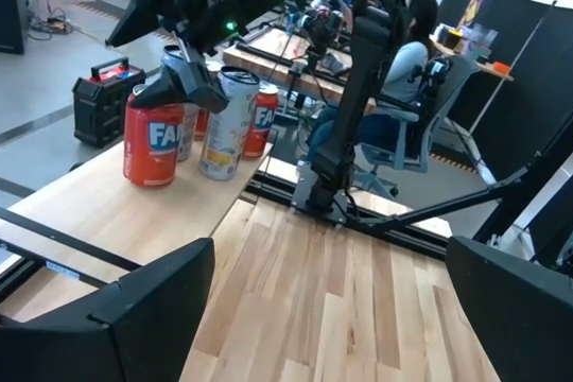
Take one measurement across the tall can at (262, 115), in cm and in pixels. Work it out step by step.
Actual size ≈ 12.2 cm
Opposite edges: (252, 157), (271, 85)
Size in the image = √((271 − 252)² + (157 − 85)²) = 74 px
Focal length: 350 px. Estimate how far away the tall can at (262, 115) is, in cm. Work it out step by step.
Distance = focal length × actual size / size in the image = 350 × 12.2 / 74 = 57.7 cm
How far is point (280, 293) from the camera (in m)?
0.571
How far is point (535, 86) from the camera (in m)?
3.719
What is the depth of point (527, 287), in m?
0.073
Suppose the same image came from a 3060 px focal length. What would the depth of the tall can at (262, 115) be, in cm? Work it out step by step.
Distance = focal length × actual size / size in the image = 3060 × 12.2 / 74 = 504.5 cm
